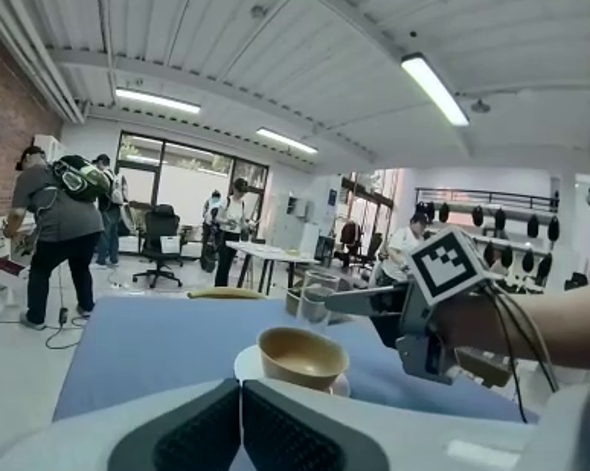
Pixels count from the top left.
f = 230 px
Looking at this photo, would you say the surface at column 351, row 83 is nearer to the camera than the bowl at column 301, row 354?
no
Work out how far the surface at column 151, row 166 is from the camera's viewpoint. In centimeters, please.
404.5 cm
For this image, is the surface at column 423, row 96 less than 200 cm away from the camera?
no
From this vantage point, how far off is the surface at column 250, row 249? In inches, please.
86.1 in
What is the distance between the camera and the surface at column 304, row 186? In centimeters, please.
576.8 cm
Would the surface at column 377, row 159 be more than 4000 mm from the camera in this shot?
yes
